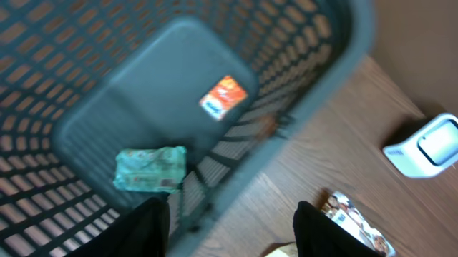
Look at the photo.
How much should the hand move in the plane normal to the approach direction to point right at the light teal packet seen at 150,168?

The gripper should go 131 millimeters left and 156 millimeters down.

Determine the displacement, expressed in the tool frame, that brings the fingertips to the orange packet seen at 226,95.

Using the gripper's own axes, the move from the fingertips to the orange packet seen at 226,95 is 7 millimeters left, 59 millimeters down and 340 millimeters forward.

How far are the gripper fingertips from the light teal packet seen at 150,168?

319 millimeters from the fingertips.

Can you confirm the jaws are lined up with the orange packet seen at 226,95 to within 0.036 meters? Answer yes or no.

no

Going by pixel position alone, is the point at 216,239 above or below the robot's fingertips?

In the picture, the point at 216,239 is below the robot's fingertips.

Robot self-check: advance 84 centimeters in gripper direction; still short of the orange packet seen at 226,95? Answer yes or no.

no

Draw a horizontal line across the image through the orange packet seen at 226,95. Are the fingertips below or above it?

In the image, the fingertips are below the orange packet seen at 226,95.

